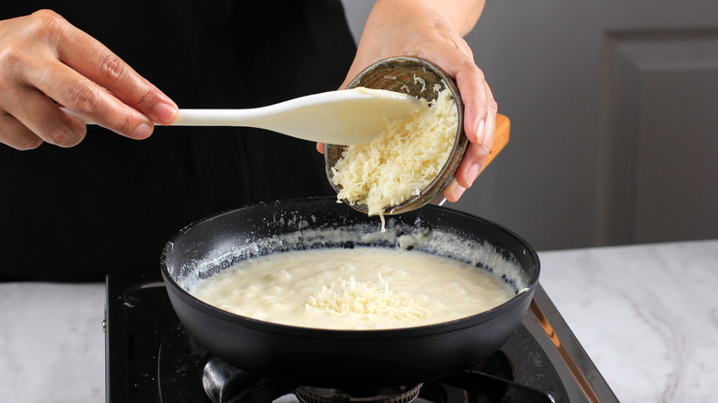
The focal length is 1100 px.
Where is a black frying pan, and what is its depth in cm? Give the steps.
Pixel: (344, 344)
Edge pixels: (167, 286), (529, 300)
Apparent span = √((529 − 167)² + (300 − 286)²) = 362 px
Actual span ≈ 22.7 cm
Distance from the camera = focal length × actual span ÷ apparent span = 1100 × 22.7 ÷ 362 = 69.0 cm
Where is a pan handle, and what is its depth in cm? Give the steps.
Pixel: (499, 138)
Edge pixels: (482, 171), (506, 116)
Apparent span = √((506 − 482)² + (171 − 116)²) = 60 px
Actual span ≈ 5.0 cm
Distance from the camera = focal length × actual span ÷ apparent span = 1100 × 5.0 ÷ 60 = 91.7 cm
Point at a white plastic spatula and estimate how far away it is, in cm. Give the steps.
Pixel: (317, 115)
Edge pixels: (68, 112), (427, 107)
Apparent span = √((427 − 68)² + (112 − 107)²) = 359 px
Actual span ≈ 26.2 cm
Distance from the camera = focal length × actual span ÷ apparent span = 1100 × 26.2 ÷ 359 = 80.3 cm
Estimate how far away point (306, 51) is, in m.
1.11
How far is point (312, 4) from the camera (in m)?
1.10
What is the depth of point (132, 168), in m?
1.05
